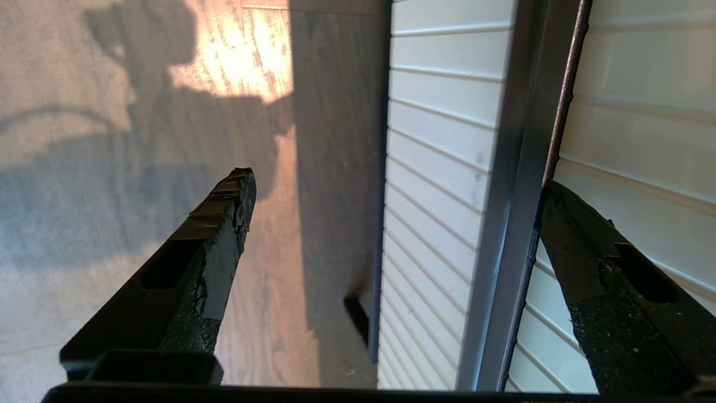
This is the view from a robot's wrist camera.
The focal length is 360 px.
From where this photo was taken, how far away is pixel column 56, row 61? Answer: 287 mm
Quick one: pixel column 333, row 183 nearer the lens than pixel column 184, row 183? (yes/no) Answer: no
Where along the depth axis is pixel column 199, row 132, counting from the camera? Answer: 339 mm
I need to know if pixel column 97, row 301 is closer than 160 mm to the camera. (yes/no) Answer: no
